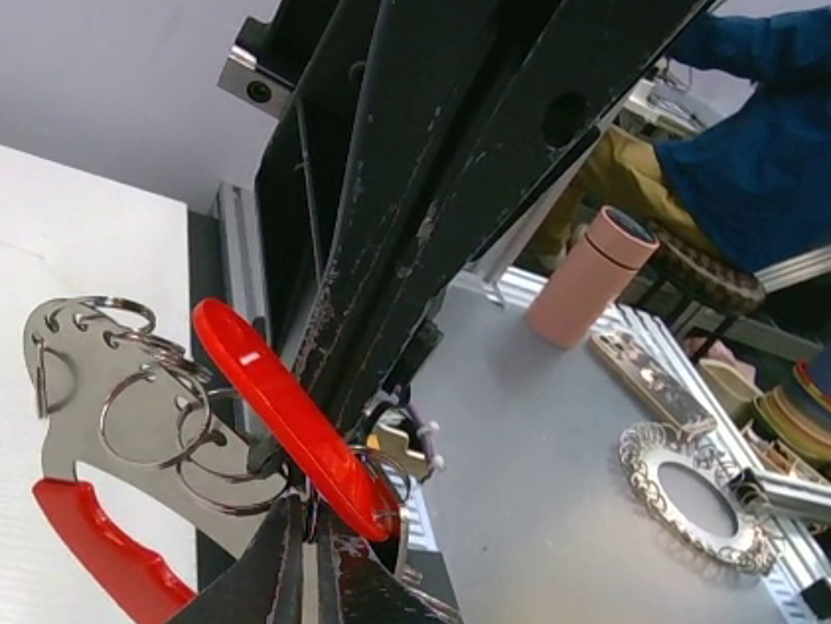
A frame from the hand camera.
need width of the pink tumbler 6 cm
Which is larger when measured along its greatest length, the pink tumbler or the glossy red tag? the pink tumbler
What is the Euclidean distance between the pink tumbler located at x=589, y=277 and the glossy red tag located at x=297, y=425? 68 cm
Depth check: which is nearer the camera, the pink tumbler or the glossy red tag? the glossy red tag
